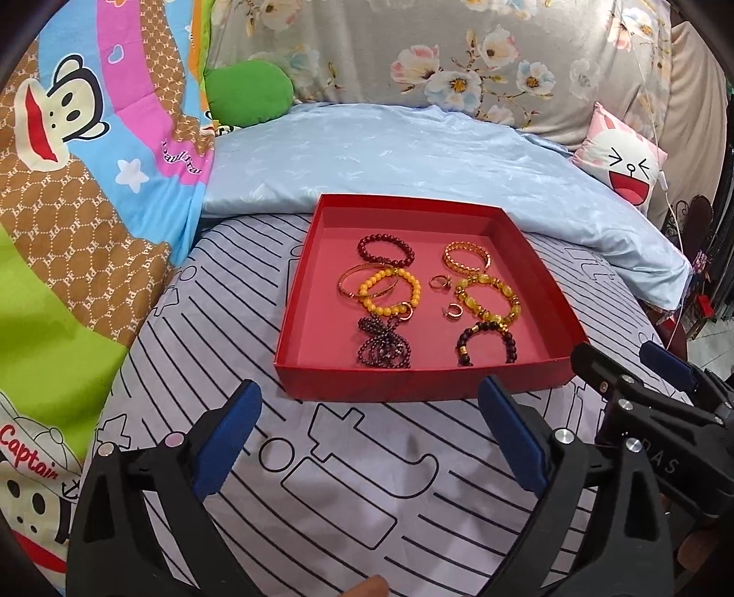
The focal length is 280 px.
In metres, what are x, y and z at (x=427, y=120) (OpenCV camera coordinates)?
(0.204, -0.601, 0.800)

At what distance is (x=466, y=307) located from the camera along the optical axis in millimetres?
270

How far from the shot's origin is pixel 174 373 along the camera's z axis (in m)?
0.20

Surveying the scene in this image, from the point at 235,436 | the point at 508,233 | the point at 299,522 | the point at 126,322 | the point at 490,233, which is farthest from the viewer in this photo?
the point at 490,233

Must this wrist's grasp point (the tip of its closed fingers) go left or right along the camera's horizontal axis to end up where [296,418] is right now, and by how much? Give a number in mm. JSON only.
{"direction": "left", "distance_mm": 51}

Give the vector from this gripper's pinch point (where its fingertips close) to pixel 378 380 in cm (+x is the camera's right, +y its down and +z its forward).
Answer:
(0.7, 1.6, 4.0)

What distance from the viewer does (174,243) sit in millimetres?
308

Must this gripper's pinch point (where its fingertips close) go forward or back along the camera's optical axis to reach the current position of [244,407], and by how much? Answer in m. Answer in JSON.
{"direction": "back", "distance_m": 0.042}

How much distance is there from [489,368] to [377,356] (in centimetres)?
9.0

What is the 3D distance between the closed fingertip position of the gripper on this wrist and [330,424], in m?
0.08

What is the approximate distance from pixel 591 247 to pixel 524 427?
1.623ft

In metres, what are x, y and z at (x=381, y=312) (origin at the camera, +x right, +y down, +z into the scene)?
(0.013, 0.012, 0.254)

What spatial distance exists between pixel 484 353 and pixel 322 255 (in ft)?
0.66

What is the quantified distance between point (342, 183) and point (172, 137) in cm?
38.5

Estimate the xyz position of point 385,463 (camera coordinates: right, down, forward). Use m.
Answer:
(0.012, 0.110, 0.166)

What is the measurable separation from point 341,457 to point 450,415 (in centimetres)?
8.5

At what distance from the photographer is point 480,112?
884mm

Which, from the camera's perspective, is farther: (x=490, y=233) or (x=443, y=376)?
(x=490, y=233)

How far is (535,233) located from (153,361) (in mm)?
528

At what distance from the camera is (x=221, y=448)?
6.9 centimetres

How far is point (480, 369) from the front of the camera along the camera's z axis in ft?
0.55

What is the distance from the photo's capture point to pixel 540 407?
189mm

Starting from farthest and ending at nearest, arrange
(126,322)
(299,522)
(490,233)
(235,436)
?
(490,233), (126,322), (299,522), (235,436)

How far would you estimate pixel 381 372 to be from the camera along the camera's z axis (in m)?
0.16

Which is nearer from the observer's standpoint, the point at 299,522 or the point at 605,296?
the point at 299,522

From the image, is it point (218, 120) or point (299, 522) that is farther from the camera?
point (218, 120)

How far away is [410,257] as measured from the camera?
1.027 feet
